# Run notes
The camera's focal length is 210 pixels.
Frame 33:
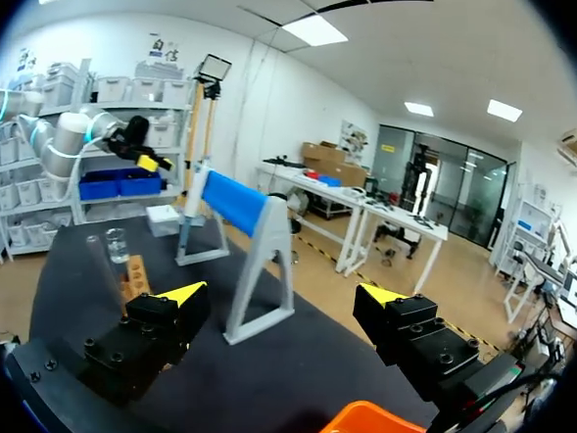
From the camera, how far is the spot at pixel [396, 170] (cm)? Roughly 514 centimetres
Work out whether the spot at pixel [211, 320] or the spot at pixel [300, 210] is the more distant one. The spot at pixel [300, 210]
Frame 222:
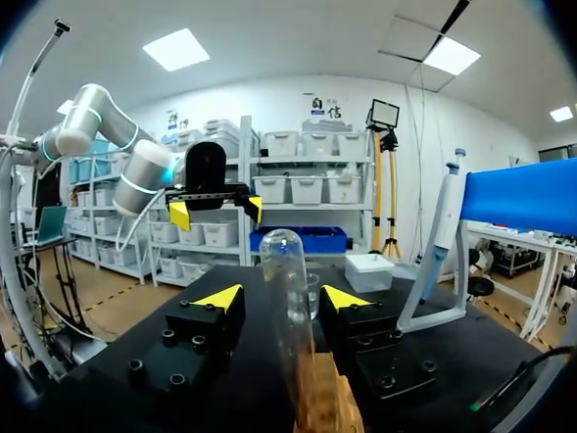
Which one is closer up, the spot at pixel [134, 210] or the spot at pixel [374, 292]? The spot at pixel [134, 210]
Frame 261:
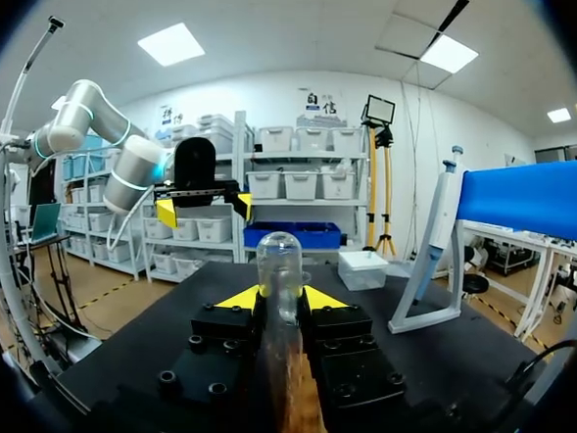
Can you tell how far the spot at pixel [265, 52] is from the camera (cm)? Roughly 181 centimetres
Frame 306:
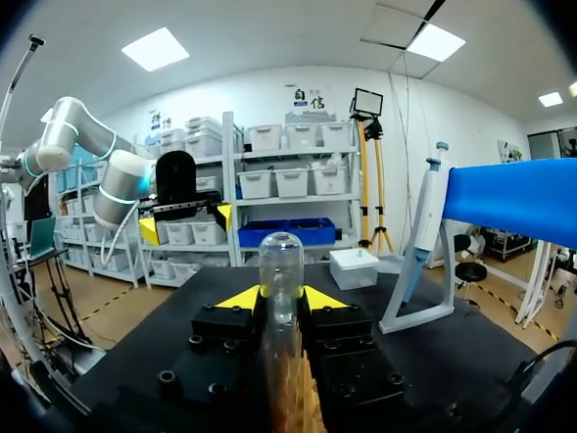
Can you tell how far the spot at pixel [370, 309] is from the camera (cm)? Roughly 37 centimetres
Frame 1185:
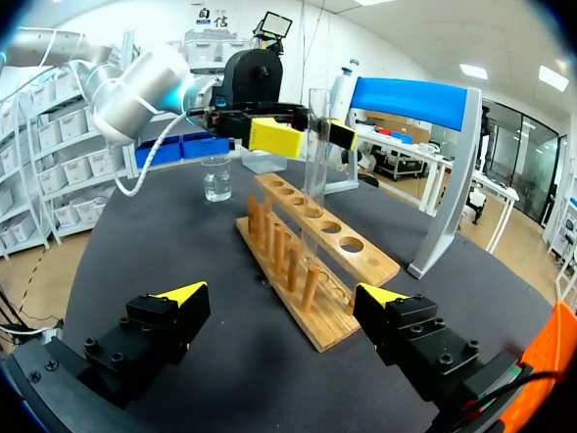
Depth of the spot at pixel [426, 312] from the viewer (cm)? Roughly 6 centimetres
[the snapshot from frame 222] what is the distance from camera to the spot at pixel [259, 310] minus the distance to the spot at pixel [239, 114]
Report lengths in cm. Roughly -193 centimetres
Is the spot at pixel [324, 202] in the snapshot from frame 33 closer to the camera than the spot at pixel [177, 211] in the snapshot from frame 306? Nope
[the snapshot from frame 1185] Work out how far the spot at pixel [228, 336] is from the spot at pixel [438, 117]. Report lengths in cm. Roughly 37 centimetres
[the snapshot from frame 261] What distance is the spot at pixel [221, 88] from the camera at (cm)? Roughly 226 centimetres
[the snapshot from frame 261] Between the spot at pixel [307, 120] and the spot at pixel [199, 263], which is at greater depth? The spot at pixel [307, 120]
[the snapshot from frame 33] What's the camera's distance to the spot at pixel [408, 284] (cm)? Roughly 191 centimetres
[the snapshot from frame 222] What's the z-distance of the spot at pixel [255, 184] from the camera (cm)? Roughly 176 centimetres
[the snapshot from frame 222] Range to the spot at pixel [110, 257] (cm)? Roughly 212 centimetres
